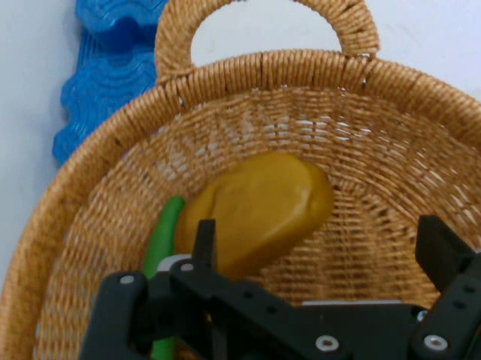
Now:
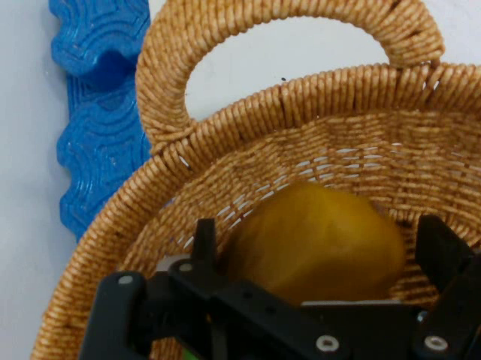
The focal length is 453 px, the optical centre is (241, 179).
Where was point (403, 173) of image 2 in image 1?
[342, 148]
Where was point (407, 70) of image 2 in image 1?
[352, 58]
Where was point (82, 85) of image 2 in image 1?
[94, 43]
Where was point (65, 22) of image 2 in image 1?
out of view
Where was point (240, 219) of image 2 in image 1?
[211, 163]
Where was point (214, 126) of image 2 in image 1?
[208, 72]
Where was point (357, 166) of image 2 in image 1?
[309, 137]
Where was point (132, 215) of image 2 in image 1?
[131, 128]
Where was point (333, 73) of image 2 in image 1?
[301, 50]
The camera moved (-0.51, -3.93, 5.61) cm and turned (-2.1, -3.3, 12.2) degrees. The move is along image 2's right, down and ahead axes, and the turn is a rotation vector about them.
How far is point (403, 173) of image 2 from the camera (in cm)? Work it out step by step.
Same point in image 1: (342, 148)
Lens distortion: small
Without the rotation = (342, 148) rotated by (2.1, 3.3, -12.2) degrees = (359, 107)
Shift in y = 107 - 173 = -66 px
Pixels from centre = 107 - 179 = -72 px
Depth = (focal length * move down - pixels from centre * move ahead) / shift = (453 * (-3.93) - (-72) * 5.61) / (-66) = (-1780.29 - (-403.92)) / (-66) = -1376.37 / (-66) = 20.9 cm
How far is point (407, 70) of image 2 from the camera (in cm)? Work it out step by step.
Same point in image 1: (352, 58)
Lens distortion: small
Without the rotation = (352, 58) rotated by (2.1, 3.3, -12.2) degrees = (351, 14)
Shift in x = 351 - 407 = -56 px
Pixels from centre = 351 - 241 = 110 px
Depth = (focal length * move right - pixels from centre * move ahead) / shift = (453 * (-0.51) - 110 * 5.61) / (-56) = (-231.03 - 617.1) / (-56) = -848.13 / (-56) = 15.1 cm
